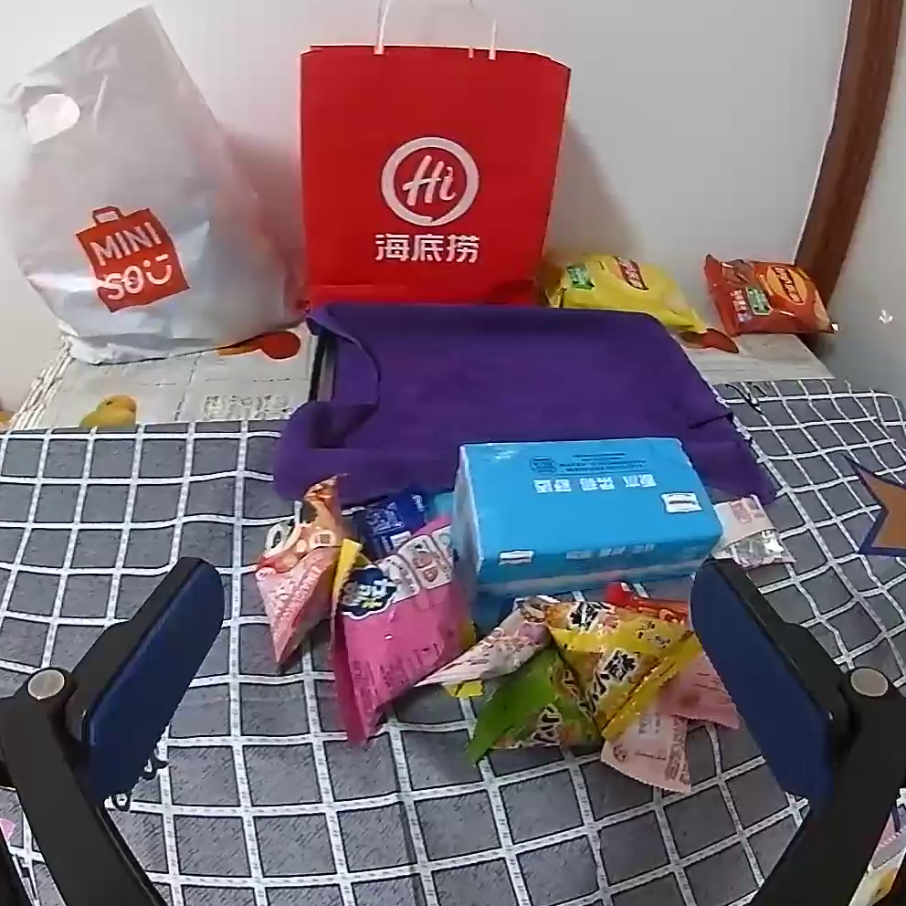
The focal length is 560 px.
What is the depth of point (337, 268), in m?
0.514
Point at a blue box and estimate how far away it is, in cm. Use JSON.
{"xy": [547, 516], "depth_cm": 31.2}
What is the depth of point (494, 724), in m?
0.235
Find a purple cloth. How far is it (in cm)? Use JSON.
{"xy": [425, 380], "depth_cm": 49.1}
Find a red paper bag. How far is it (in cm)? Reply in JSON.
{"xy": [430, 153], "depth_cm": 45.4}
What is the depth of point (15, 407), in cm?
66.8
